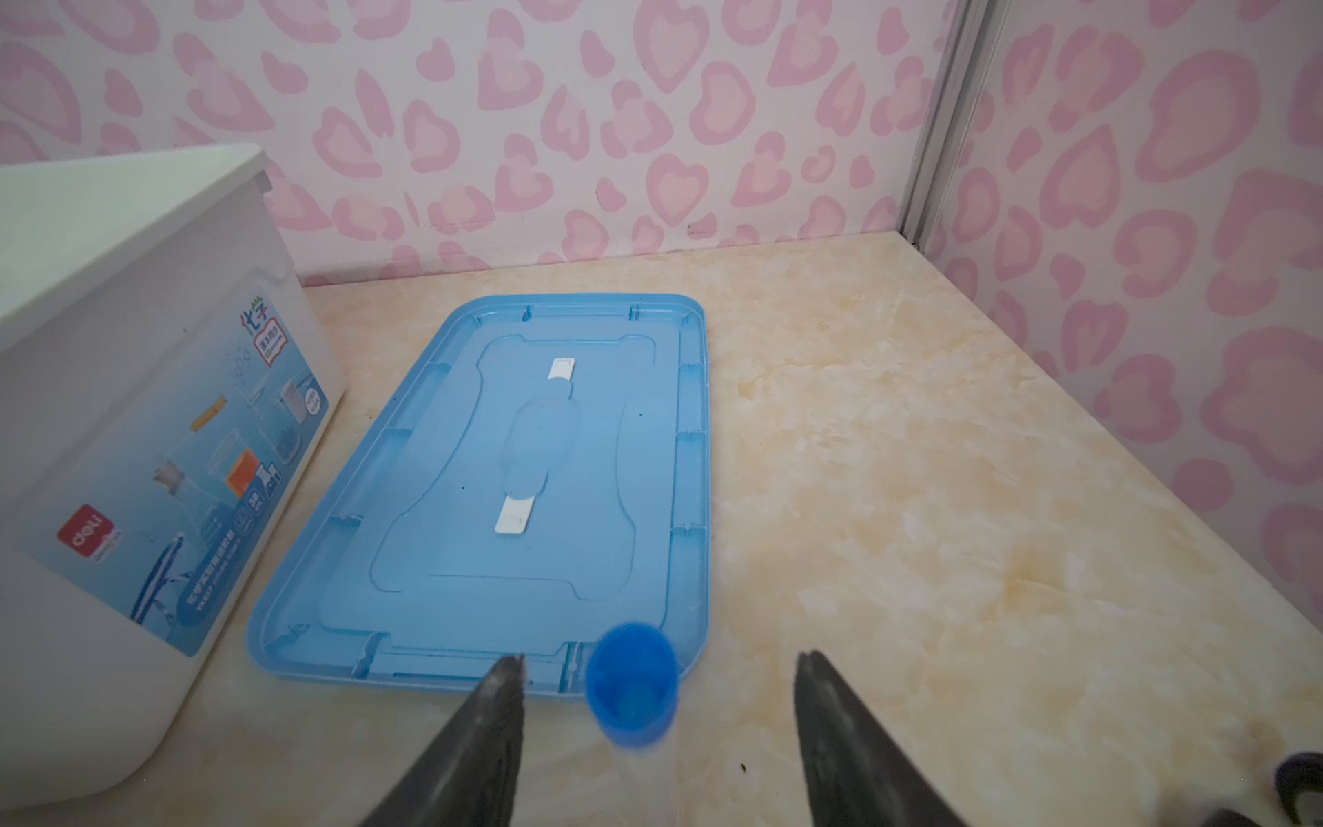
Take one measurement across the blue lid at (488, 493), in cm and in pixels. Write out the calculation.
Actual size ≈ 25.0 cm
Edge pixels: (326, 492), (709, 496)
Apparent size = √((709 - 326)² + (496 - 492)²) = 383 px
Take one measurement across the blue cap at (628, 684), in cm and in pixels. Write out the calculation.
Actual size ≈ 1.6 cm
Edge pixels: (586, 682), (677, 688)
Apparent size = √((677 - 586)² + (688 - 682)²) = 91 px
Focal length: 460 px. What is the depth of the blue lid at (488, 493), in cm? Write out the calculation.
Distance from the camera = focal length × actual size / apparent size = 460 × 25.0 / 383 = 30.0 cm
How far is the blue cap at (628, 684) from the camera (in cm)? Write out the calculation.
Distance from the camera = focal length × actual size / apparent size = 460 × 1.6 / 91 = 8.1 cm
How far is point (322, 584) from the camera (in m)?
0.269
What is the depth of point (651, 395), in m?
0.365
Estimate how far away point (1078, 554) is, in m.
0.263
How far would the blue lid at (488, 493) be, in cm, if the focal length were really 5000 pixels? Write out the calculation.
Distance from the camera = focal length × actual size / apparent size = 5000 × 25.0 / 383 = 326.4 cm
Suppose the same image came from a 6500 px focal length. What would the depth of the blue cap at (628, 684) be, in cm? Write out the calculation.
Distance from the camera = focal length × actual size / apparent size = 6500 × 1.6 / 91 = 114.3 cm
